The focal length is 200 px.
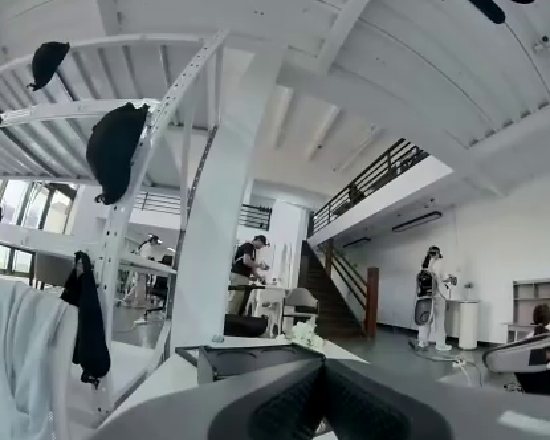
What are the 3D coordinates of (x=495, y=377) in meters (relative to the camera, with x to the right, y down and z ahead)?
(2.513, 1.757, 0.948)

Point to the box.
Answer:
(251, 354)

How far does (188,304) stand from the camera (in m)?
0.808

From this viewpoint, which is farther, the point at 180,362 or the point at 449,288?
the point at 449,288

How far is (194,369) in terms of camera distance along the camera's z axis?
0.407 metres

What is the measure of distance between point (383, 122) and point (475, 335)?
10.384 feet

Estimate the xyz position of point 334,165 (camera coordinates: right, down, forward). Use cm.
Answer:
(197.0, -194.6, 671.3)

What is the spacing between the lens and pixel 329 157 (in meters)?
6.524

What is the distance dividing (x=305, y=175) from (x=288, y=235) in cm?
384.1

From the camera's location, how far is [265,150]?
6581 millimetres

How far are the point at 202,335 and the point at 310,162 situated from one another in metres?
6.639

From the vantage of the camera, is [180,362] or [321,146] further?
[321,146]

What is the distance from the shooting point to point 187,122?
774mm

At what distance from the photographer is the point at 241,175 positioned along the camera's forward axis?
1.036 m

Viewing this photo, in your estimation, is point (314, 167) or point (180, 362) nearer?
point (180, 362)

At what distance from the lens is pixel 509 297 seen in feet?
4.739

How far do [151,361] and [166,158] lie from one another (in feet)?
2.682

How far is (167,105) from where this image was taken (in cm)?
56.3
